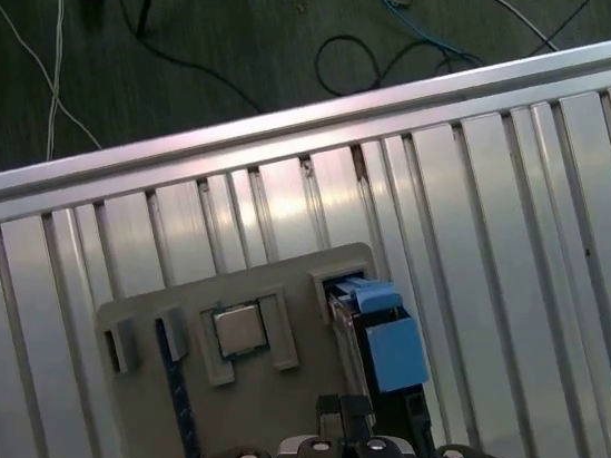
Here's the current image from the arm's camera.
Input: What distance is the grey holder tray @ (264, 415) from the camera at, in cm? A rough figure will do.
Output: ~32 cm
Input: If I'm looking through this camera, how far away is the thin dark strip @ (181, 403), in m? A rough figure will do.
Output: ~0.31 m
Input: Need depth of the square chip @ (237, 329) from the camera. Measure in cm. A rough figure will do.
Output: ~31 cm
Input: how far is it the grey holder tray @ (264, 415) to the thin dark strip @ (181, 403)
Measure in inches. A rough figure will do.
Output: ~2 in
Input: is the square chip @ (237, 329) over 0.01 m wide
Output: Yes
